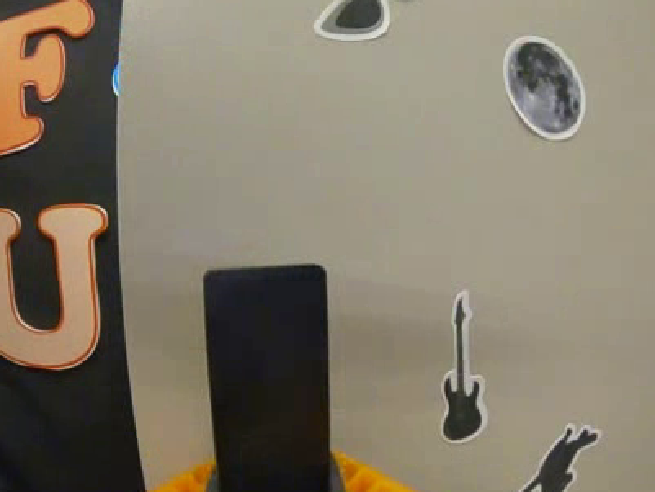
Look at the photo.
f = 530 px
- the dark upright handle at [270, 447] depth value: 137 mm
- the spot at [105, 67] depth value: 754 mm
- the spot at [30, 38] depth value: 757 mm
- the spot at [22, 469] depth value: 749 mm
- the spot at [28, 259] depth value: 753 mm
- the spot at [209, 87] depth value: 162 mm
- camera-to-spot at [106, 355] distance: 750 mm
